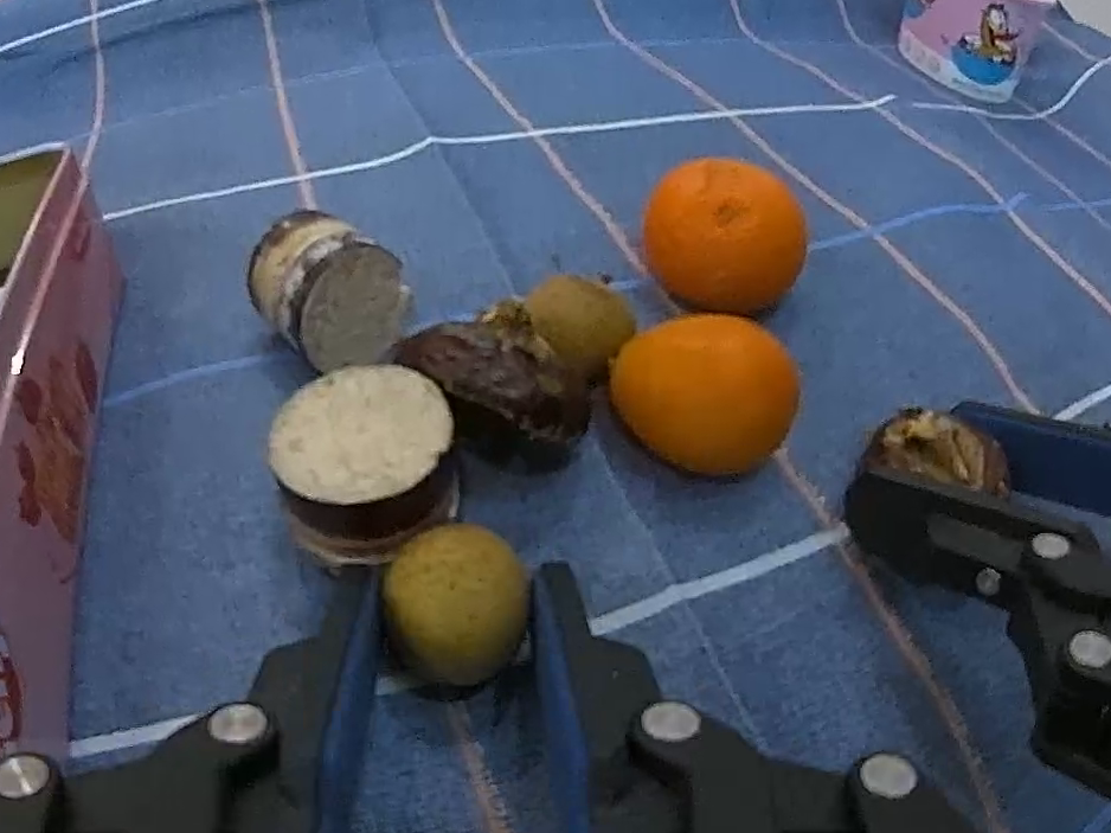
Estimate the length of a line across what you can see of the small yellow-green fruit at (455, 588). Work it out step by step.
Real size ≈ 2.9 cm
Opposite edges: (455, 523), (455, 693)
Size in pixels = 693 - 523 = 170 px
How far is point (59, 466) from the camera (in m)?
0.143
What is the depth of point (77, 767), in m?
0.112
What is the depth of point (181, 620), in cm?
13.3
